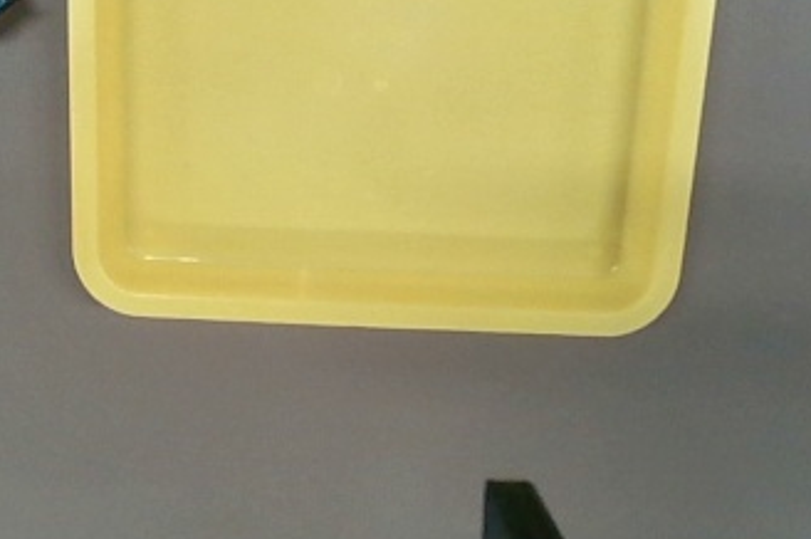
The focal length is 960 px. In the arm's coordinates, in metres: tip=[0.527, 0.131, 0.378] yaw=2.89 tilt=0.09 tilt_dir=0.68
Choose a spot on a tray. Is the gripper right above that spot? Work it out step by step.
Tray: pixel (389, 65)
Where the gripper would land: (290, 132)
Offset right in the picture ≈ 0.056 m
Offset up in the picture ≈ 0.037 m
Picture right, in the arm's axes = (cos(yaw), sin(yaw)) = (cos(2.89), sin(2.89)) = (-0.969, 0.249)
Picture up, in the arm's axes = (-sin(yaw), cos(yaw)) = (-0.249, -0.969)
Move = offset right × picture right + offset up × picture up = 0.056 × (-0.969, 0.249) + 0.037 × (-0.249, -0.969) = (-0.063, -0.022) m
Target = tip + move = (0.527, 0.131) + (-0.063, -0.022) = (0.464, 0.109) m
Length of the move = √((-0.063)² + (-0.022)²) = 0.067 m
Lined up (within 0.02 m)? 0.067 ≥ 0.02, so no
